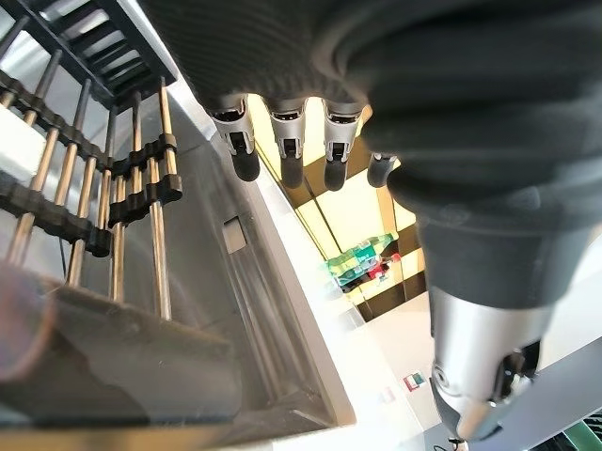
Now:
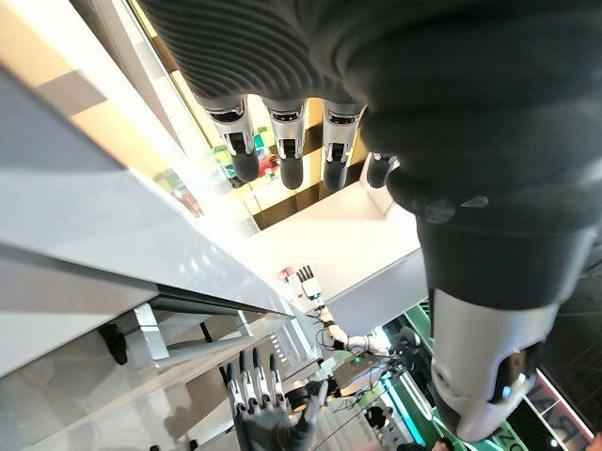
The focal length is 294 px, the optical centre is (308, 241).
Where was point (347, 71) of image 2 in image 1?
on the gripper
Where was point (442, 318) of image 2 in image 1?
on the gripper
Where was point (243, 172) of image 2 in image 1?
on the gripper
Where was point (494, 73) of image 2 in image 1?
on the gripper
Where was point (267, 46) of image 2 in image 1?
on the gripper
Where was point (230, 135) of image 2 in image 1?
on the gripper
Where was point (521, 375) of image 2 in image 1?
on the gripper
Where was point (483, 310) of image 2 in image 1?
on the gripper
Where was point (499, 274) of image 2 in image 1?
on the gripper
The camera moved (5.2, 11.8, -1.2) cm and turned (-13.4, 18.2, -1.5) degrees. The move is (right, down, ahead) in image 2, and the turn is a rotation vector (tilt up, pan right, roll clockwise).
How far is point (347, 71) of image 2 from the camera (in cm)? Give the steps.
Same point in image 1: it moves with the camera, so can't triangulate
Depth by eye ≈ 6.1 cm
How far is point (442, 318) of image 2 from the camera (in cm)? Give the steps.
Same point in image 1: it moves with the camera, so can't triangulate
Depth by eye ≈ 9.3 cm
